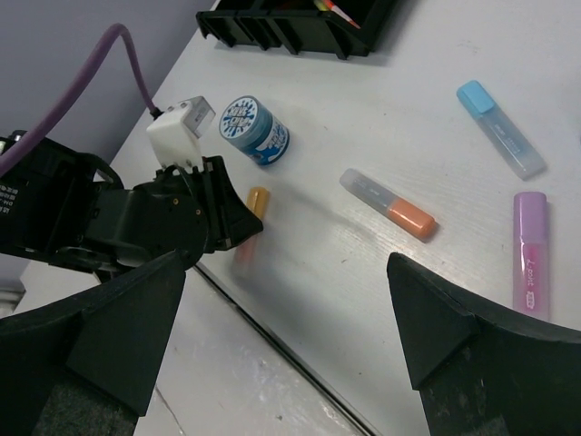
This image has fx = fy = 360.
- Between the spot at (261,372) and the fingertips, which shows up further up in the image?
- The fingertips.
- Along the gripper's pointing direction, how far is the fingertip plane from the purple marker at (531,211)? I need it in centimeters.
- Roughly 11.0 cm.
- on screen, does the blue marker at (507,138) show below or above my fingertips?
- Above.
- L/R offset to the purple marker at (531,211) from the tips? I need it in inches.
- 7.8 in to the right.
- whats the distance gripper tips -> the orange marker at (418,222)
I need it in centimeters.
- Roughly 22.0 cm.
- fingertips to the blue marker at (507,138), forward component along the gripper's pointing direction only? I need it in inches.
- Roughly 7.2 in.
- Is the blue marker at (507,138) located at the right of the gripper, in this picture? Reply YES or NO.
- YES.
